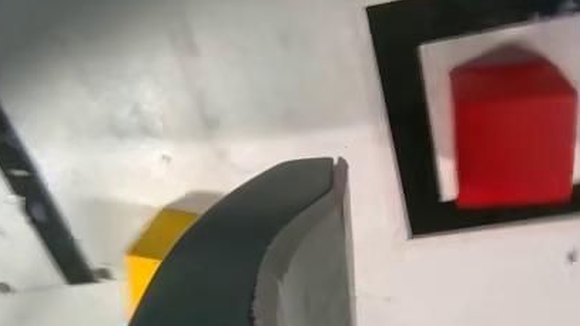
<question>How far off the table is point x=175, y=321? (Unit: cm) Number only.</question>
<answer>17</answer>
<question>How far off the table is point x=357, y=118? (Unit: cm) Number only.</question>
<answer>0</answer>
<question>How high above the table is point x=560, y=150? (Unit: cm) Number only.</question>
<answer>4</answer>
